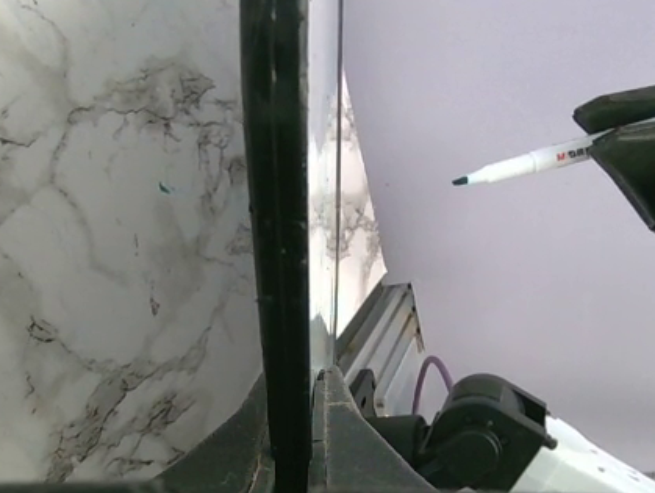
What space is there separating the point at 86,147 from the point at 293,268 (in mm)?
220

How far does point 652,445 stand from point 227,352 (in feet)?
2.003

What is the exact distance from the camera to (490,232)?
69.9 centimetres

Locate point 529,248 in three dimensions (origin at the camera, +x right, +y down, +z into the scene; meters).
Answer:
(0.227, 0.003, 0.691)

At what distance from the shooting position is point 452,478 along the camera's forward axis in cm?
40.3

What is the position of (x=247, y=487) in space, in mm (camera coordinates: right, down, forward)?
(-10, 31, 76)

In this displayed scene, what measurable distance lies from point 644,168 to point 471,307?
1.570ft

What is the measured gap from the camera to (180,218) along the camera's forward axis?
317mm

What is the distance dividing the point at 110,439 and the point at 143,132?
144mm

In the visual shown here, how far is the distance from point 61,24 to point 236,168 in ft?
0.472

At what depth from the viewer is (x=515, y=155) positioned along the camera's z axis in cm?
66.8

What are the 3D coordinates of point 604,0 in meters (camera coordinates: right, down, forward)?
(0.266, -0.235, 0.606)

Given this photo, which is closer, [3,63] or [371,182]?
[3,63]

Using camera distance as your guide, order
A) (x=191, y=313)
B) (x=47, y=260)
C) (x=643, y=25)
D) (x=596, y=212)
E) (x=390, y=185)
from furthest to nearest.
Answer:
(x=390, y=185)
(x=596, y=212)
(x=643, y=25)
(x=191, y=313)
(x=47, y=260)

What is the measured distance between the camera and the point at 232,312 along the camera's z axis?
0.350 meters

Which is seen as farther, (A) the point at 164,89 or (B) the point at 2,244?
(A) the point at 164,89

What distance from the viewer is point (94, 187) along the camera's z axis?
0.851 feet

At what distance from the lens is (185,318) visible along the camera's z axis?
30.5 centimetres

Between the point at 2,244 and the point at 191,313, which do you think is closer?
the point at 2,244

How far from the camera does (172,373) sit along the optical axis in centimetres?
28.8

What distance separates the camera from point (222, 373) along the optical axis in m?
0.329

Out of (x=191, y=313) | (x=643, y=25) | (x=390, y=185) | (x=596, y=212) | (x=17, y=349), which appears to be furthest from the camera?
(x=390, y=185)

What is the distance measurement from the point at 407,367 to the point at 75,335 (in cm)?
49.7
